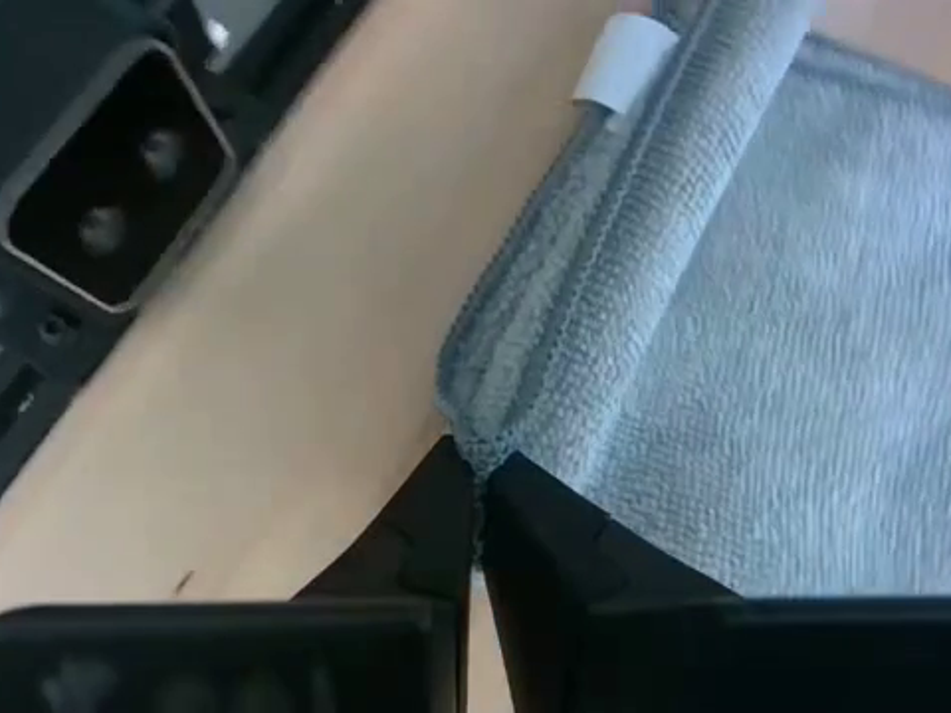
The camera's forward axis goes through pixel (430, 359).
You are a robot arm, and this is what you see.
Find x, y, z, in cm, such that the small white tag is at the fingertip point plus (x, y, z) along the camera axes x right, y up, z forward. 3.5, 8.8, 3.0
